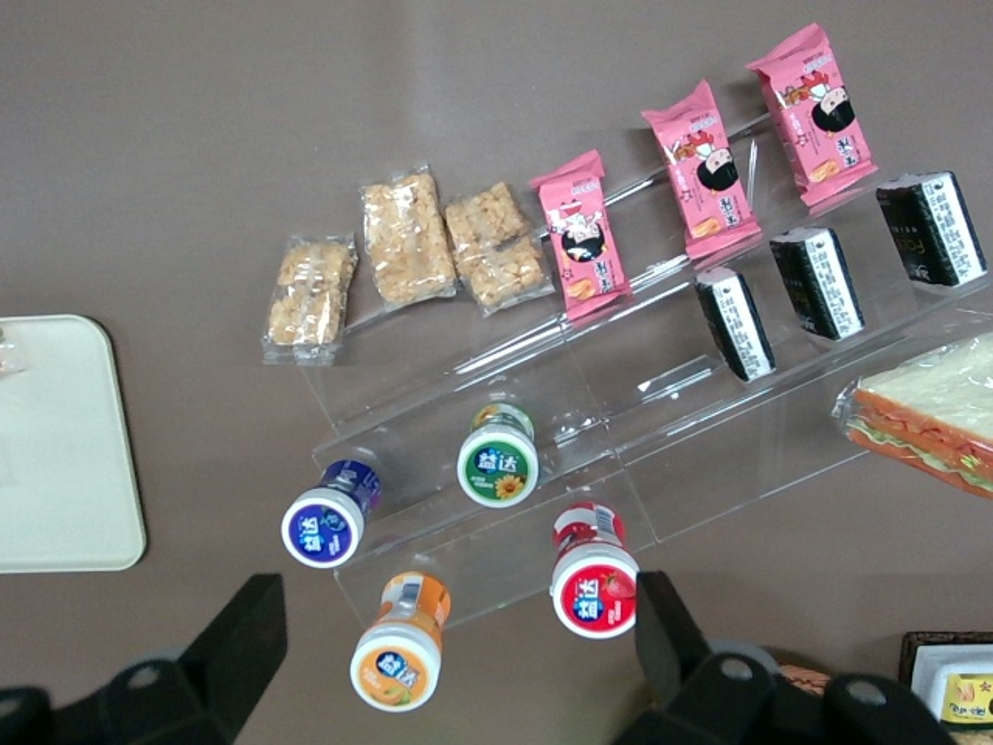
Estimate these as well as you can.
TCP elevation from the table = 41.3 cm
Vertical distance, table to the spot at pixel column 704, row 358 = 0.0 cm
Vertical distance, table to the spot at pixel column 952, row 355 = 18.9 cm
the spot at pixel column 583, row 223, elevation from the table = 6.7 cm
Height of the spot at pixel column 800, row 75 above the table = 6.3 cm
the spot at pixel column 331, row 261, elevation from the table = 2.7 cm
